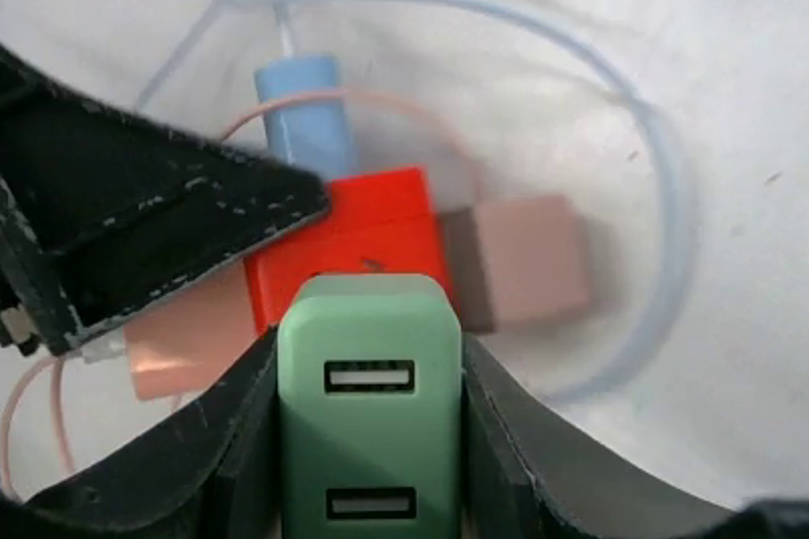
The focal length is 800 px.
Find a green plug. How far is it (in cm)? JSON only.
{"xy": [371, 342], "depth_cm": 11.0}
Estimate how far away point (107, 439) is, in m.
0.397
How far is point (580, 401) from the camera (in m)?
0.264
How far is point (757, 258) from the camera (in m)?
0.238
